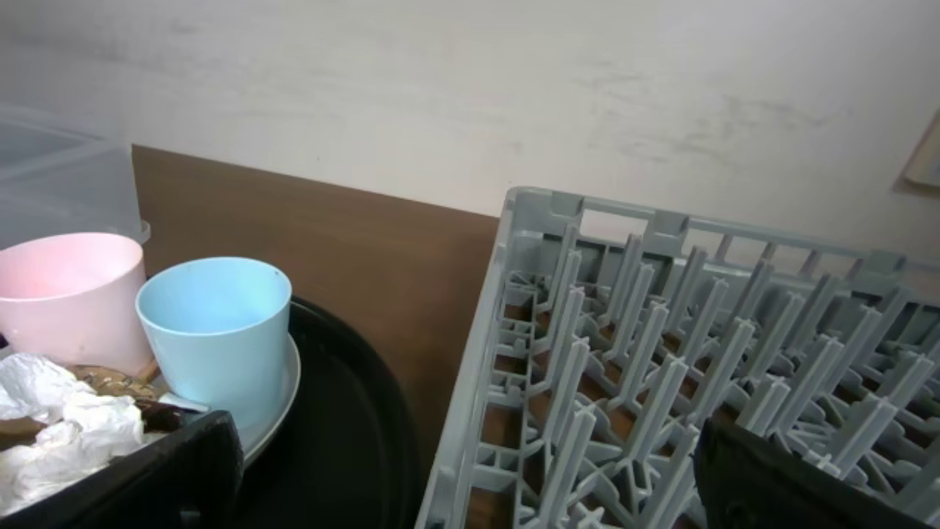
Which word, left or right, makes 'the light-blue cup at <213, 303> is not to the ___ of the gripper' false from the camera's view?
Answer:
left
Which half of the photo should I crop off to remove the light-blue cup at <213, 303>, right or left?
Answer:
left
